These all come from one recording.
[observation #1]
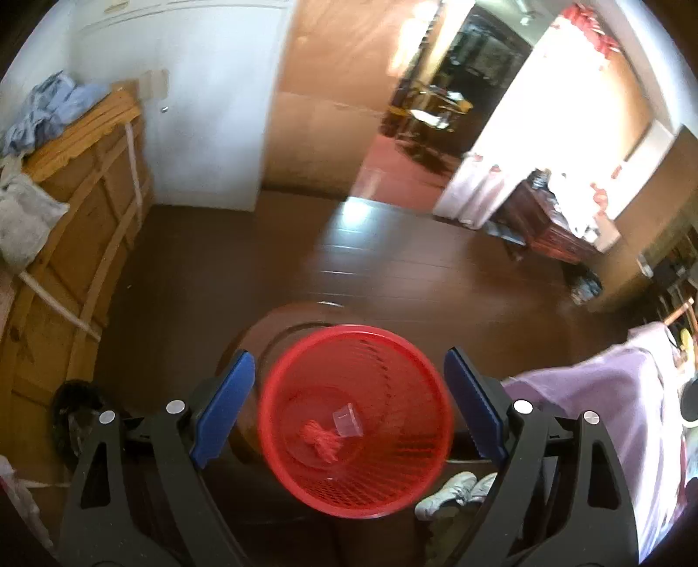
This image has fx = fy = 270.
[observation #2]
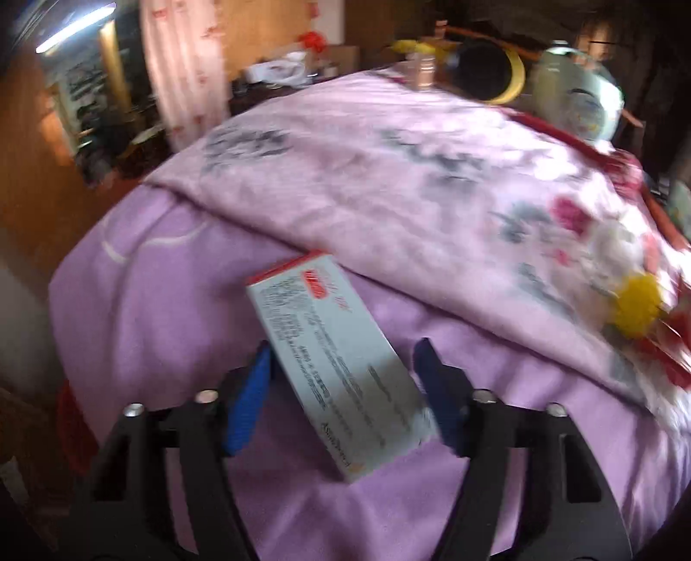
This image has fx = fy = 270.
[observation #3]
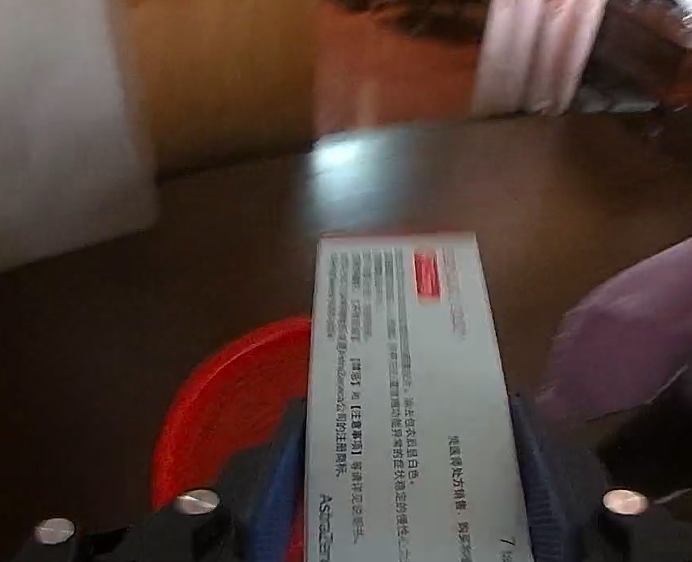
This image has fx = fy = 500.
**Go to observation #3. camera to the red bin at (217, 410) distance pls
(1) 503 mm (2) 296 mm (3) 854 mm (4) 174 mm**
2

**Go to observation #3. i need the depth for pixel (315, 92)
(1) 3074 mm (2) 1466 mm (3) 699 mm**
2

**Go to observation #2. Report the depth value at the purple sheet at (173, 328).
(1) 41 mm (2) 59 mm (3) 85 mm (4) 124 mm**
4

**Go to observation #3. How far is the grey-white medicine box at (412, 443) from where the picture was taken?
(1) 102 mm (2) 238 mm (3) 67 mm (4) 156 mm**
1

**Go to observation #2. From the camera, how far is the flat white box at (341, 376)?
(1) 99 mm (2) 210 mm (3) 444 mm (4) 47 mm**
1

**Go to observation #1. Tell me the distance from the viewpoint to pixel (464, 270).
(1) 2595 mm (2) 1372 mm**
2

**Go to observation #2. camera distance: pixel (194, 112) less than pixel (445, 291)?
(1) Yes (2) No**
2

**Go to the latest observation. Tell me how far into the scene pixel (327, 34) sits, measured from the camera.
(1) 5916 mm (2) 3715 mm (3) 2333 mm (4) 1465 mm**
3

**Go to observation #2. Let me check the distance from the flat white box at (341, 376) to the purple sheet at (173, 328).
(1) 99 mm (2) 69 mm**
1

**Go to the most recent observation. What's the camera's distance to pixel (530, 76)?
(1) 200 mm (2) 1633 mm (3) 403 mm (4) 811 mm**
2

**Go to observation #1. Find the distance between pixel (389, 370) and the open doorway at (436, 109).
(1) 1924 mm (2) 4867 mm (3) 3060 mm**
3

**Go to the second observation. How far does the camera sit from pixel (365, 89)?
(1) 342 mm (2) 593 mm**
1

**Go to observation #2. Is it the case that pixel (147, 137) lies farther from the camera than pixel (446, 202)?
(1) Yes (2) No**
1

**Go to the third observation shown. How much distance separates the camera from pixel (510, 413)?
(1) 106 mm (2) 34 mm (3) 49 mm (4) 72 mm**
1

